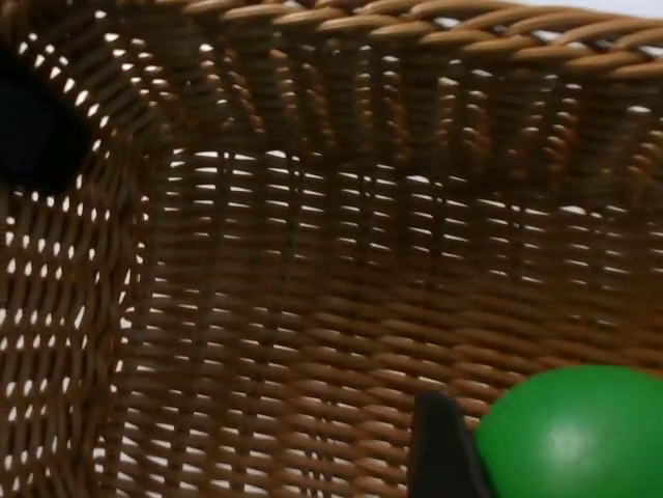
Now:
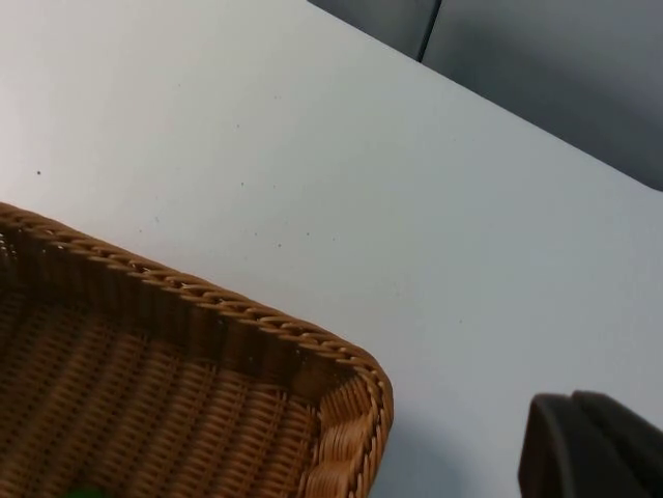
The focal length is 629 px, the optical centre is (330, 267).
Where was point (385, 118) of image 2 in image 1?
out of view
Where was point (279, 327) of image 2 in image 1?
out of view
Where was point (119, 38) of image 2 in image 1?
out of view
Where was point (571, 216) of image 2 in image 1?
out of view
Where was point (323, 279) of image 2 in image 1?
out of view
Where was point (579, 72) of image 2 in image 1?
out of view
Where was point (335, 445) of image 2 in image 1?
out of view
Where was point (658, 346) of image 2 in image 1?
out of view
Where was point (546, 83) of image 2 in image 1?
out of view
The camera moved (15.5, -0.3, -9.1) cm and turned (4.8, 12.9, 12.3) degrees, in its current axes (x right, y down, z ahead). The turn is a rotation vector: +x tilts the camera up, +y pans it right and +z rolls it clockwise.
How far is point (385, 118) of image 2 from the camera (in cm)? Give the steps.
Match in image 1: out of view, so can't triangulate
Depth ~ 51.8 cm
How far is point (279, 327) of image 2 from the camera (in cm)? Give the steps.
Match in image 1: out of view, so can't triangulate
Depth ~ 37.9 cm
